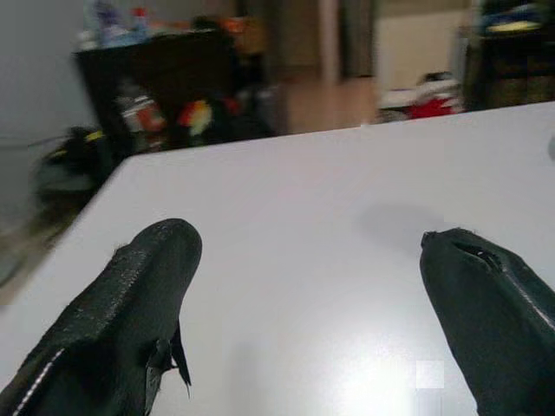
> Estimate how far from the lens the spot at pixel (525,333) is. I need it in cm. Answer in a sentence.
From the viewpoint of this photo, the spot at pixel (525,333) is 6.3 cm away.
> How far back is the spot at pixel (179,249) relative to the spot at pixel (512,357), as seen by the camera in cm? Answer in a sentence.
Seen from the camera, the spot at pixel (179,249) lies further off than the spot at pixel (512,357) by about 2.3 cm.
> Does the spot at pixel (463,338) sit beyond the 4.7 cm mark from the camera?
yes
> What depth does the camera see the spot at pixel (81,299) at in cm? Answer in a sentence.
The image puts the spot at pixel (81,299) at a depth of 6.6 cm.
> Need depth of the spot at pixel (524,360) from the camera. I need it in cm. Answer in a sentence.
From the viewpoint of this photo, the spot at pixel (524,360) is 6.4 cm away.
